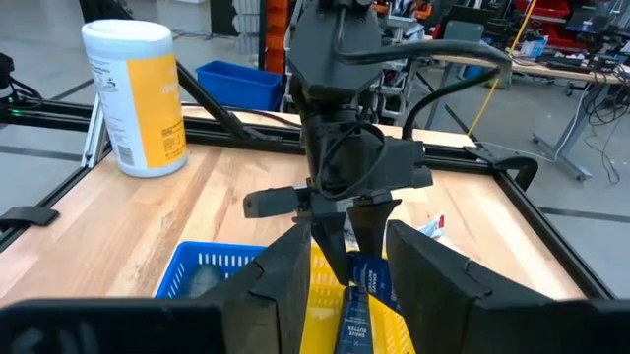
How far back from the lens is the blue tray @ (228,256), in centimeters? 34
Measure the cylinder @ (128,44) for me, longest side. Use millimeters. 223
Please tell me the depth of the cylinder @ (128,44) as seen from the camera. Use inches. 15
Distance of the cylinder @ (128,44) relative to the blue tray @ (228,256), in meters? 0.29
